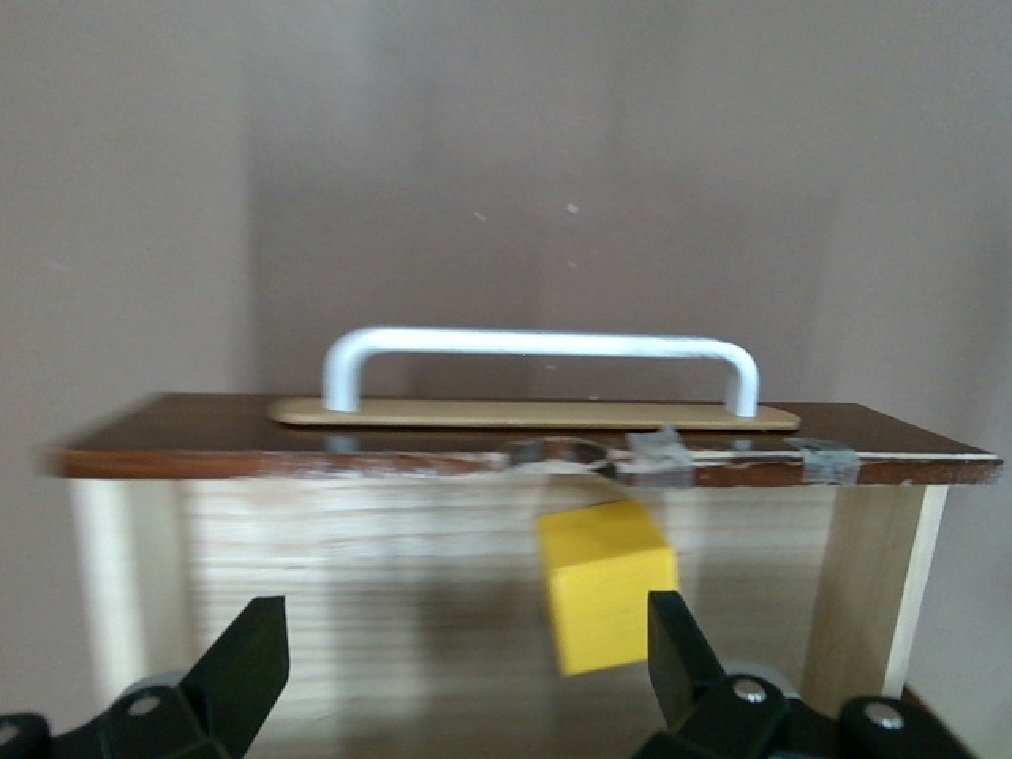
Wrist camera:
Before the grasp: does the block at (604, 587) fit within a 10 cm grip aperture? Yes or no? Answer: Yes.
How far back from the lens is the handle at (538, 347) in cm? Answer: 23 cm.
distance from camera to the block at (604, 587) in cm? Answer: 23 cm.
